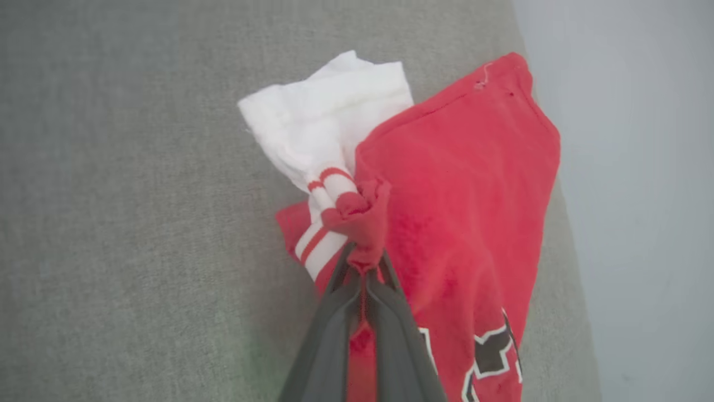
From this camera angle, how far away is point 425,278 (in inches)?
5.80

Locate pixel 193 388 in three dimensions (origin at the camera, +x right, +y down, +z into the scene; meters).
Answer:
(-0.073, 0.085, 0.123)

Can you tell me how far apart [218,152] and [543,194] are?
245mm

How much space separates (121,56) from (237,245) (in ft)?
0.358

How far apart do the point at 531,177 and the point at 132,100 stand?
27.3 centimetres

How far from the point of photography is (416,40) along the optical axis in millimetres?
204

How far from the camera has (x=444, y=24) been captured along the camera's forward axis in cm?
22.2

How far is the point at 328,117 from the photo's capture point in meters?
0.153

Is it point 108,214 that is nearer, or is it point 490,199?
point 108,214

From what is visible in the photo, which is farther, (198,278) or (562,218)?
(562,218)

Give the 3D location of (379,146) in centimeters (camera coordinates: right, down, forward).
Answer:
(1.4, -3.2, 16.3)

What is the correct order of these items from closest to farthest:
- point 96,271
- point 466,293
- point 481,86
point 96,271 → point 466,293 → point 481,86

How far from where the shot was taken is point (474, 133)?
0.675 ft

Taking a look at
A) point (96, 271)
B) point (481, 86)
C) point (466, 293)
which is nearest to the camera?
point (96, 271)

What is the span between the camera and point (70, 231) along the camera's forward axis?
0.117 metres

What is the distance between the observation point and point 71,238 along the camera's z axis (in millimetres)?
117

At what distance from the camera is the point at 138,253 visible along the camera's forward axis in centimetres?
12.3

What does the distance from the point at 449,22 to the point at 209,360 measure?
28.4cm

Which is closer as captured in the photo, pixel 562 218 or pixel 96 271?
pixel 96 271

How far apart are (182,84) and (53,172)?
2.72 inches

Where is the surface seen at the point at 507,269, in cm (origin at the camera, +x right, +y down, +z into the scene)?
(11.2, 5.1, 20.2)

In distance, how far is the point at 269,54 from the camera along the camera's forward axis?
156 mm

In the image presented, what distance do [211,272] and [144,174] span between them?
0.055 m
